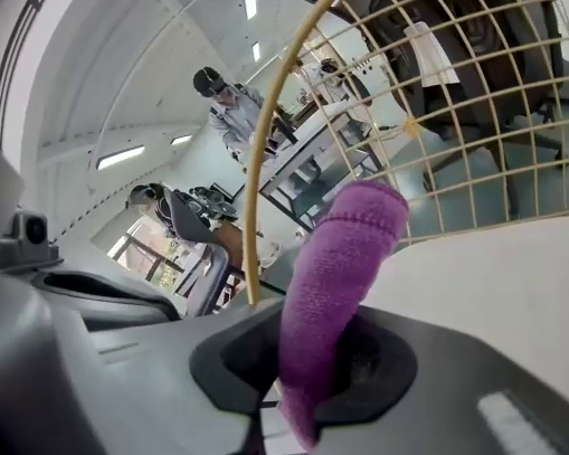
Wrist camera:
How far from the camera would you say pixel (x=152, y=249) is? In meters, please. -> 3.434 meters
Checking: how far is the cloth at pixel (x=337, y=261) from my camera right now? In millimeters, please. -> 70 millimeters
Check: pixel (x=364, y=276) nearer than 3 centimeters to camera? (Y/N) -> N
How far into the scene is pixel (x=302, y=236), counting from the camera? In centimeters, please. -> 161.1 centimeters
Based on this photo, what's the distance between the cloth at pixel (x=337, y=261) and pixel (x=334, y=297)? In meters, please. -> 0.017 meters
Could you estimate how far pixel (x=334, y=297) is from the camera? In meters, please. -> 0.070 meters
